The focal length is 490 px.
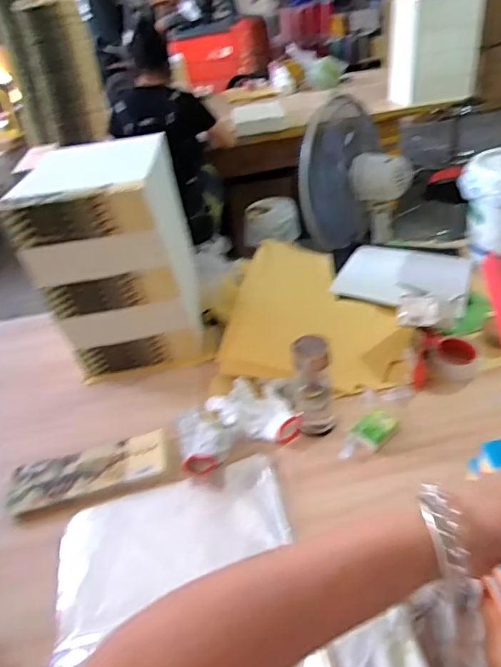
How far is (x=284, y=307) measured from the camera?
1140 millimetres

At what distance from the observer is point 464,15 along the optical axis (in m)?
2.19

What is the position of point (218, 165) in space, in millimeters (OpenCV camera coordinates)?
(-140, -755, 2231)

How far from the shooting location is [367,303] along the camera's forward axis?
3.794 ft

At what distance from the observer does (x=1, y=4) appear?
7.540ft

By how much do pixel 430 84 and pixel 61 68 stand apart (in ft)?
5.63

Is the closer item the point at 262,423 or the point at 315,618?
the point at 315,618

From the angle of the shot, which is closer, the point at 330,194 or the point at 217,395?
the point at 217,395

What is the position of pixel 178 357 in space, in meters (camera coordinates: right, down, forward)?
(-0.158, 0.052, 1.134)

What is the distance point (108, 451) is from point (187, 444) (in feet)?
0.46

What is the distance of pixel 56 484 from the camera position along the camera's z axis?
890 millimetres

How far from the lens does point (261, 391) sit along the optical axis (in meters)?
0.98

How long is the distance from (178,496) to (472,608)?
47.7 centimetres

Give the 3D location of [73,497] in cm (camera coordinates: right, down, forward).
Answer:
(-29.5, 27.7, 87.7)

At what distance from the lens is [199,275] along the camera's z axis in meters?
1.35

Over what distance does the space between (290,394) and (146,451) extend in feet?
0.91

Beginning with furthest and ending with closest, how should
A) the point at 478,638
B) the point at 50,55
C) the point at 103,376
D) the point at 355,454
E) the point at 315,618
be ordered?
the point at 50,55
the point at 103,376
the point at 355,454
the point at 478,638
the point at 315,618

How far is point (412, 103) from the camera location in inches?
95.22

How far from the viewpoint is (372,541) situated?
0.893 ft

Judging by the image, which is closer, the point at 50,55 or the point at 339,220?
the point at 339,220

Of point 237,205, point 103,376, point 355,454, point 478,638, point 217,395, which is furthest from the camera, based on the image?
point 237,205

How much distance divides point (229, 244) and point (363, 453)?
6.494 ft

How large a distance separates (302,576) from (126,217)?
78.5cm
